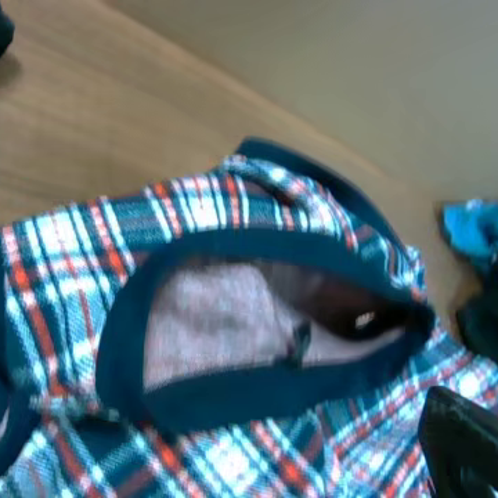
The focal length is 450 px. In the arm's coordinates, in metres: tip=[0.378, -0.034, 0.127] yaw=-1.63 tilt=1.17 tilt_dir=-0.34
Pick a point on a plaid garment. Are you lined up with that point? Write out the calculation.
Plaid garment: pixel (201, 462)
Going straight down, the gripper lands at: (34, 483)
Error right in the picture ≈ 0.062 m
Error up in the picture ≈ 0.012 m
Picture right, in the arm's axes = (cos(yaw), sin(yaw)) = (cos(-1.63), sin(-1.63)) = (-0.059, -0.998)
Picture up, in the arm's axes = (-sin(yaw), cos(yaw)) = (0.998, -0.059)
Move = error right × picture right + error up × picture up = 0.062 × (-0.059, -0.998) + 0.012 × (0.998, -0.059) = (0.008, -0.063) m
New position = tip + move = (0.378, -0.034) + (0.008, -0.063) = (0.386, -0.097) m
Length of the move = √(0.008² + (-0.063)²) = 0.064 m
Lined up (within 0.02 m)? 0.064 ≥ 0.02, so no
